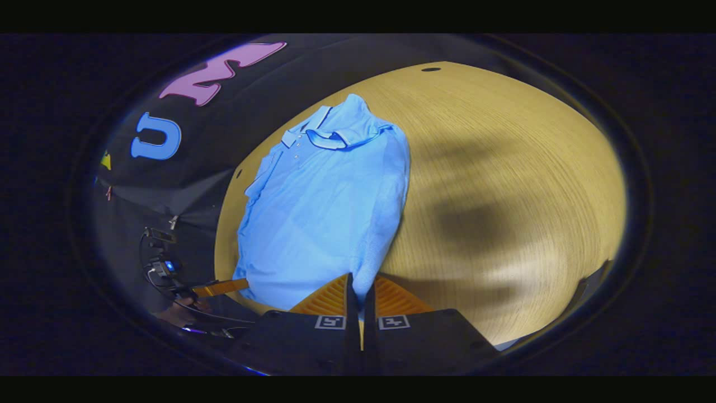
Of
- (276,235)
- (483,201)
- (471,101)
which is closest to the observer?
(483,201)

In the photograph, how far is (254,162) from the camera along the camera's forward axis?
57.5 cm

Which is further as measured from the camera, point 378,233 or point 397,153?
point 397,153

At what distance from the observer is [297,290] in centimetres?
19.9

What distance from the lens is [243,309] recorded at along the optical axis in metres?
0.29

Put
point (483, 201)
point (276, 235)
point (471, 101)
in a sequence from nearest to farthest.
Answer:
point (483, 201)
point (471, 101)
point (276, 235)

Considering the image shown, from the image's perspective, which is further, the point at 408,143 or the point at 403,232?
the point at 408,143

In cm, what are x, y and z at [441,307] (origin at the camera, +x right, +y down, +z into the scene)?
(6.9, 9.6, 11.5)

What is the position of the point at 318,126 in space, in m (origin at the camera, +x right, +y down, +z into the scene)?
(-0.093, -0.207, 0.366)

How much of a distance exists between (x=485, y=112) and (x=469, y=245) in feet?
0.65

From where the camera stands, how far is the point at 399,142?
20.9 centimetres

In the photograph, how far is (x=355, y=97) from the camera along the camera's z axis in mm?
336

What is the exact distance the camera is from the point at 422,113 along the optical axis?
8.67 inches

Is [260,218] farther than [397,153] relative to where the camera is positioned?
Yes

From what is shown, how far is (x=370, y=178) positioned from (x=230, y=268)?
0.49 m

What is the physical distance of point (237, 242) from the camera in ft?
1.32

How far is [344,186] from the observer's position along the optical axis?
232 mm

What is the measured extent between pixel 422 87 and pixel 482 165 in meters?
0.24

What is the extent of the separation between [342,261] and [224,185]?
0.88 meters

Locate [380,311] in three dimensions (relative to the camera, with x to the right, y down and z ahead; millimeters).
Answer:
(12, 68, 85)

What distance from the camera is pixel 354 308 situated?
0.09 meters

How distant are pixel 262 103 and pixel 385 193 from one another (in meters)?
0.62

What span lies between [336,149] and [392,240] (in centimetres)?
19.2
